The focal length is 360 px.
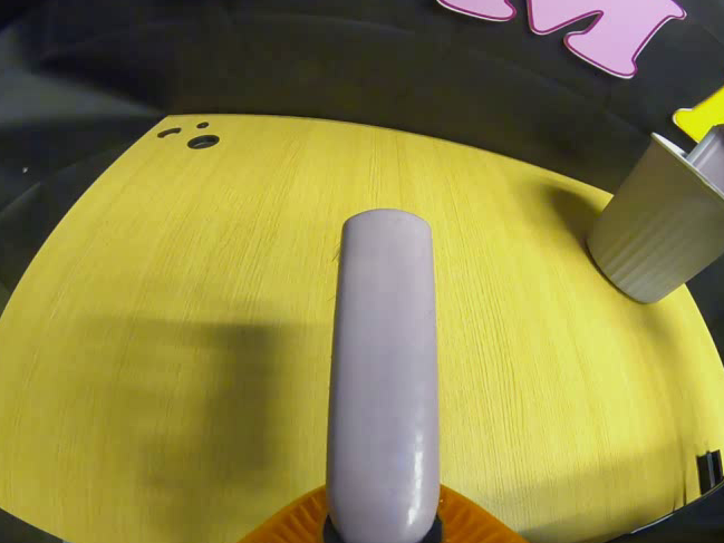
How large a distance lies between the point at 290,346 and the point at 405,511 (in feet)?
0.778

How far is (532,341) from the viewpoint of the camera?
353 mm

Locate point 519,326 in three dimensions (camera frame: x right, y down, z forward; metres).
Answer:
(0.175, 0.065, 0.365)

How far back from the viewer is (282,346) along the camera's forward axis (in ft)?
0.994

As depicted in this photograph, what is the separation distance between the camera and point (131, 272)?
33.0 centimetres

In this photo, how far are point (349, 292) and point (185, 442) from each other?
0.727 ft

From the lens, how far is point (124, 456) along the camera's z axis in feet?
0.671

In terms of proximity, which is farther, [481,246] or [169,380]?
[481,246]

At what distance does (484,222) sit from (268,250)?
0.977ft

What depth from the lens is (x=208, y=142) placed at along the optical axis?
20.77 inches

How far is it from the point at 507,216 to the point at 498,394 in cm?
31.8

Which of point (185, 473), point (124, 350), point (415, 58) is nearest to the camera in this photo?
point (185, 473)

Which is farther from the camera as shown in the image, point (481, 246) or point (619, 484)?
point (481, 246)

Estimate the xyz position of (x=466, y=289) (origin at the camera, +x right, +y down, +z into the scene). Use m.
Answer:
(0.118, 0.021, 0.388)

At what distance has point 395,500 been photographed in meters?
0.082

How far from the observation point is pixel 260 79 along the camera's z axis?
0.532 meters

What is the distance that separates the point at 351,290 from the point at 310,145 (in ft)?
1.640

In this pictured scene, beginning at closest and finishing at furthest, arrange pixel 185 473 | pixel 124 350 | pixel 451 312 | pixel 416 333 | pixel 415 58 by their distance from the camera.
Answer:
pixel 416 333
pixel 185 473
pixel 124 350
pixel 451 312
pixel 415 58

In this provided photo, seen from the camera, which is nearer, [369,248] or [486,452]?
[369,248]

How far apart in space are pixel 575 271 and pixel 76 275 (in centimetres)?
64.9

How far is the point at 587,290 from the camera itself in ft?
1.416

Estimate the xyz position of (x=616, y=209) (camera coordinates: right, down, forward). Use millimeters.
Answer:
(374, -124, 431)

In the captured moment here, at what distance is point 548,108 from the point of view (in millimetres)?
520
